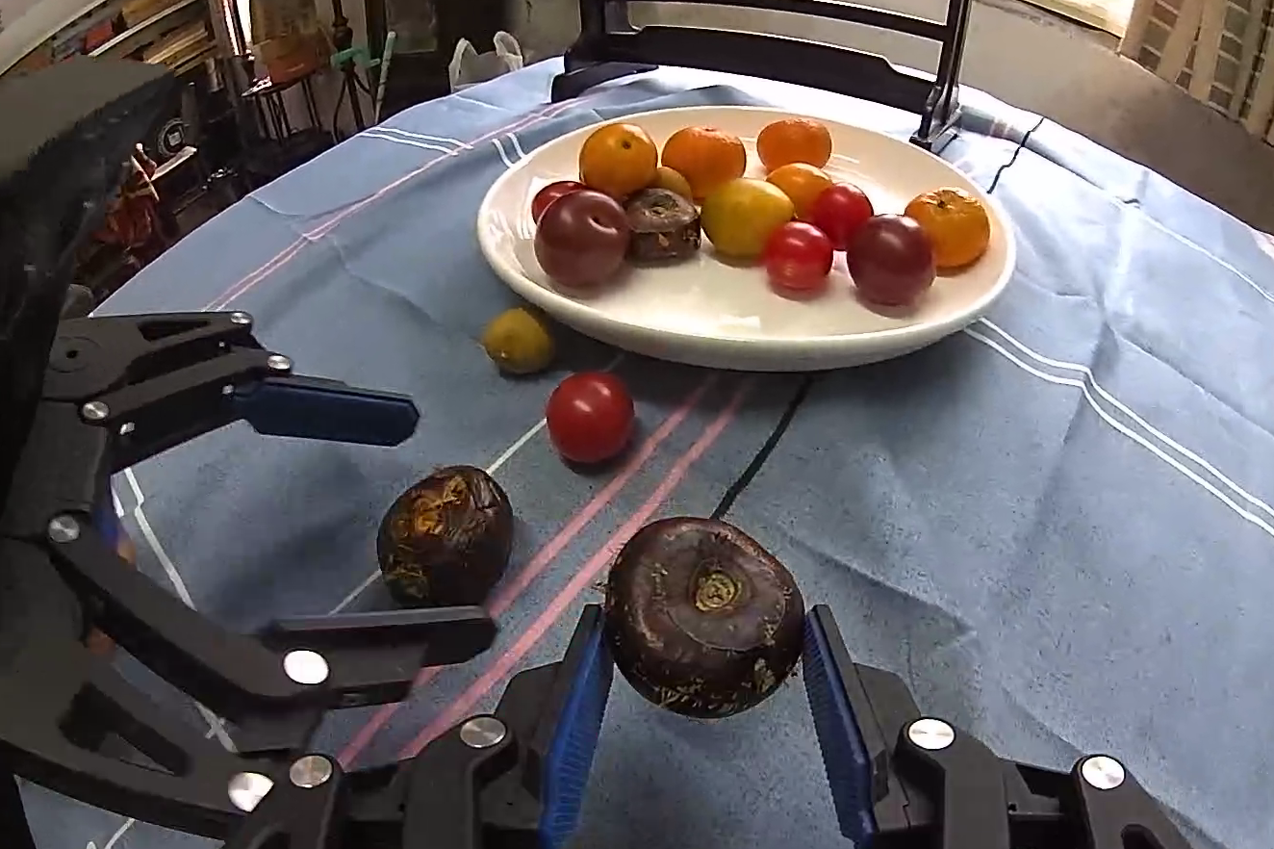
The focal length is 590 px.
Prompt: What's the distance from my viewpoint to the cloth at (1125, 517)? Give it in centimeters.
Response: Approximately 17.9 centimeters.

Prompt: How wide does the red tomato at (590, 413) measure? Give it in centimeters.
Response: 2.8 centimeters wide.

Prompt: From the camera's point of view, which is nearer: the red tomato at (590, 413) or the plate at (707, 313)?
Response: The red tomato is closest.

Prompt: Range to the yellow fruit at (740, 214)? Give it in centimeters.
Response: 23.9 centimeters.

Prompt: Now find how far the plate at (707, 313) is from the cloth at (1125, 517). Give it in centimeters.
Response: ~18.3 centimeters

